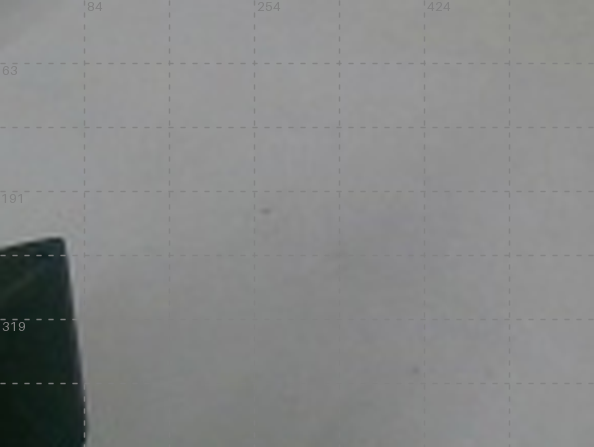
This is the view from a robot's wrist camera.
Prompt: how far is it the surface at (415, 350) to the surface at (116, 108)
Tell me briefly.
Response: Close to 7.5 cm.

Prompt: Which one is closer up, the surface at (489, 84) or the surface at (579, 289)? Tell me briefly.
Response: Closer: the surface at (579, 289)

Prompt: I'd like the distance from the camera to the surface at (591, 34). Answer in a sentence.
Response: The surface at (591, 34) sits about 18.7 cm away.

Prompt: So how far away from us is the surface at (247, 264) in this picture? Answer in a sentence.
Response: The depth is 15.4 cm.

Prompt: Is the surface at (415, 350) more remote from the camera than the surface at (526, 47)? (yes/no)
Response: no

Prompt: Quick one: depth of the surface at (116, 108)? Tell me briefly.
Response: Around 17.5 cm.

